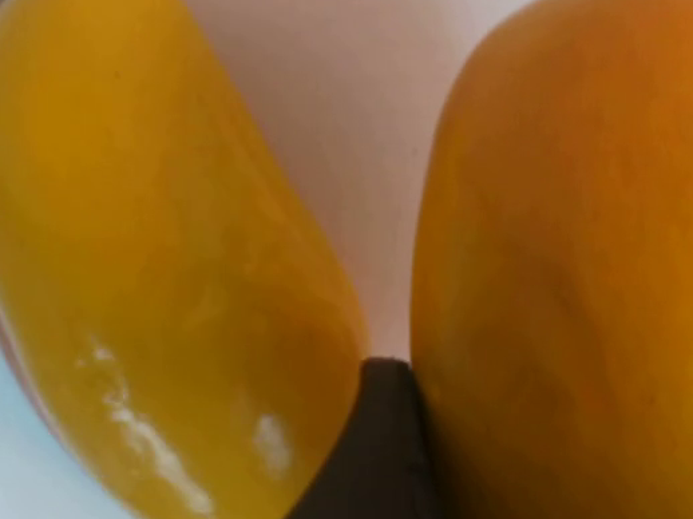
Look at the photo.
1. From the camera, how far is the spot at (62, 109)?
14 centimetres.
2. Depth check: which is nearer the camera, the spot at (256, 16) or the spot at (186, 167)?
The spot at (186, 167).
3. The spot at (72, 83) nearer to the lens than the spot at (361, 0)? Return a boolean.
True
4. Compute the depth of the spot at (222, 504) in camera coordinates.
15 centimetres.
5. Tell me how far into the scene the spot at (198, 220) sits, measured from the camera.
14 centimetres.
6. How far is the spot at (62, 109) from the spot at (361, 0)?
7 centimetres.
